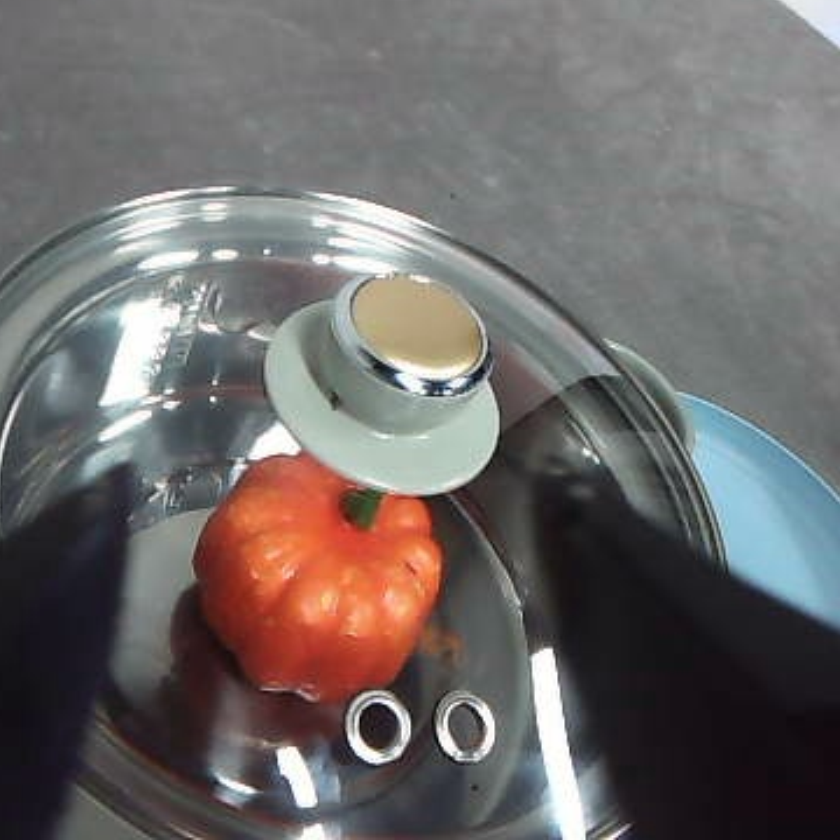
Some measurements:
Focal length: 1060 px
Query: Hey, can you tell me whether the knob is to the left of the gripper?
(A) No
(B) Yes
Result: A
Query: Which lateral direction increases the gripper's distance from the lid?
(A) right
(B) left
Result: A
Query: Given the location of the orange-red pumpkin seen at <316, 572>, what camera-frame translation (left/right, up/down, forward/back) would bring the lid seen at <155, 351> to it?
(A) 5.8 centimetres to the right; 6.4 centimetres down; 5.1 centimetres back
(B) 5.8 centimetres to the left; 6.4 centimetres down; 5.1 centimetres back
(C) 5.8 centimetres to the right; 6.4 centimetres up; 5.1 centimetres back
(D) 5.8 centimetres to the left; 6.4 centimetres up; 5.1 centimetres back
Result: A
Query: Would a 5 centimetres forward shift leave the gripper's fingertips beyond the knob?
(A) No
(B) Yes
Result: A
